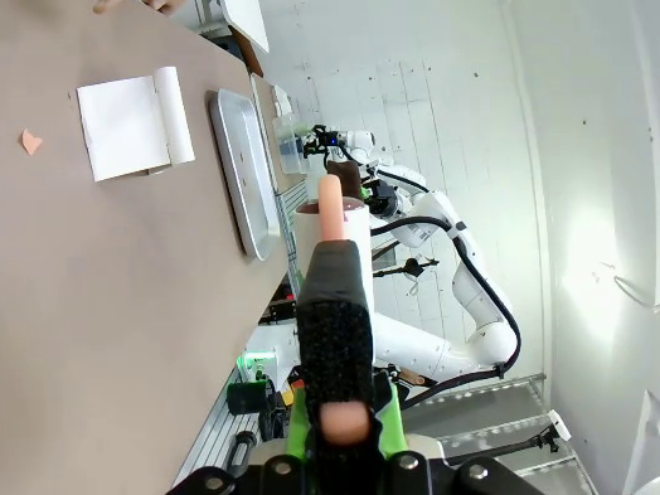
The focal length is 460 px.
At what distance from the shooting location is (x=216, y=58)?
0.93 m

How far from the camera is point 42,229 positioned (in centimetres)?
33.1

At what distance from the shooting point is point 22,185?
0.31 meters

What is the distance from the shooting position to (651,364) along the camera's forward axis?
7.184 feet

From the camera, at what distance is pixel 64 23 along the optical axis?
15.09 inches

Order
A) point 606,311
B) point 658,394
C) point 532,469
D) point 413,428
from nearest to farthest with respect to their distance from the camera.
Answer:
point 658,394 → point 606,311 → point 532,469 → point 413,428

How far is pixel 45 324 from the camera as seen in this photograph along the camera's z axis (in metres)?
0.32

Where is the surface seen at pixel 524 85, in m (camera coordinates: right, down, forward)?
(1.691, -1.410, 3.554)

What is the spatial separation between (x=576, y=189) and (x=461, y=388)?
2.26 metres

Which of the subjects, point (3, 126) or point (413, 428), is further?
point (413, 428)

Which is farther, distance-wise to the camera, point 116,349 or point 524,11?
point 524,11

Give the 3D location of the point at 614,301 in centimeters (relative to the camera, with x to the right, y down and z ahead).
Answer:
(191.3, 34.5, 265.1)

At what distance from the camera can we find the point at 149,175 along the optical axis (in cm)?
54.7

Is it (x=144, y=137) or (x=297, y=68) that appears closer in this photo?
(x=144, y=137)

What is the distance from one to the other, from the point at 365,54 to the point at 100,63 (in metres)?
3.56

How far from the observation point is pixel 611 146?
2402 millimetres

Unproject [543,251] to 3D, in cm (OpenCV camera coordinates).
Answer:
(195.9, 2.3, 388.8)

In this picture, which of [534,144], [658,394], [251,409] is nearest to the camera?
[251,409]

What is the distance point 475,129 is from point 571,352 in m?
2.08

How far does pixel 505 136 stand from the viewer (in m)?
3.70

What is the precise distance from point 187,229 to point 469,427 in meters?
3.86

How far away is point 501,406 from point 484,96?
2.85 metres

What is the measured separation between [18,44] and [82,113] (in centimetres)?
10.9
